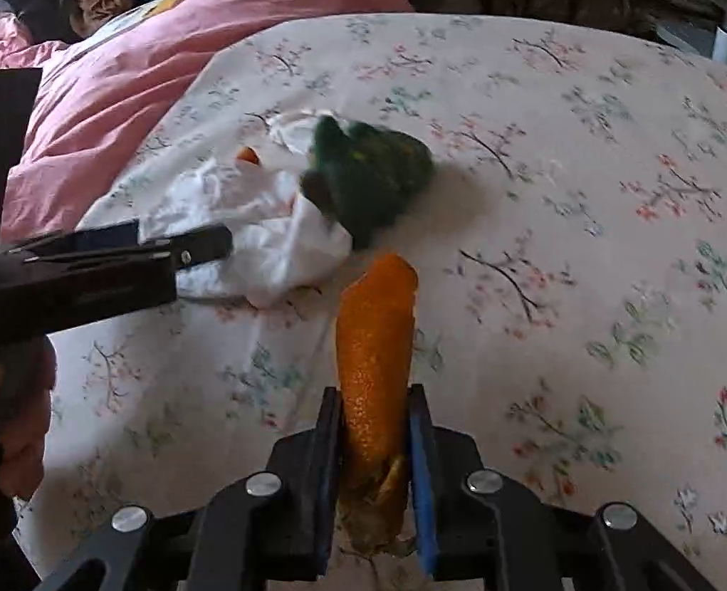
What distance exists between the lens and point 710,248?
0.532ft

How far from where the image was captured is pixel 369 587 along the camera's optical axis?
0.440 feet

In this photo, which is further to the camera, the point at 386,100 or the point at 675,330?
the point at 386,100

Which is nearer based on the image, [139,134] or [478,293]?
[478,293]

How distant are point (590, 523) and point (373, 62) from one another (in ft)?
1.11

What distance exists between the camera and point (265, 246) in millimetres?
212

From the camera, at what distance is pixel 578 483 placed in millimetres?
134

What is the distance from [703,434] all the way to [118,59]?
0.58 metres

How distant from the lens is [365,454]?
93 millimetres

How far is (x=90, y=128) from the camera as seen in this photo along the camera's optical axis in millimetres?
344

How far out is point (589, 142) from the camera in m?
0.22

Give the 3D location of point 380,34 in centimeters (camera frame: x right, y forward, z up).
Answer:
(1.4, 32.9, 22.4)

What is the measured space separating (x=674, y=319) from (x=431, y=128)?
177mm

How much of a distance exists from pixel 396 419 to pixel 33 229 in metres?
0.38

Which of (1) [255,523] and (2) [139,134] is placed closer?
(1) [255,523]

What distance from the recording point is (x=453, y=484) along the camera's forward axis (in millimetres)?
74

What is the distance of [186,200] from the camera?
24.3 cm

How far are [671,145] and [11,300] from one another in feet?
1.06

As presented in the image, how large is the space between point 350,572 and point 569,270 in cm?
15.5

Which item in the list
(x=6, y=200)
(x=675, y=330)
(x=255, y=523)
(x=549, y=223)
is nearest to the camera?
(x=255, y=523)

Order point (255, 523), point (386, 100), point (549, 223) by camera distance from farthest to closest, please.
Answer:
point (386, 100), point (549, 223), point (255, 523)

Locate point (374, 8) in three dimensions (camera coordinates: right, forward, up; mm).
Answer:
(12, 485, 375)

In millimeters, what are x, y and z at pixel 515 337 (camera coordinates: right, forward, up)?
(62, 172, -17)
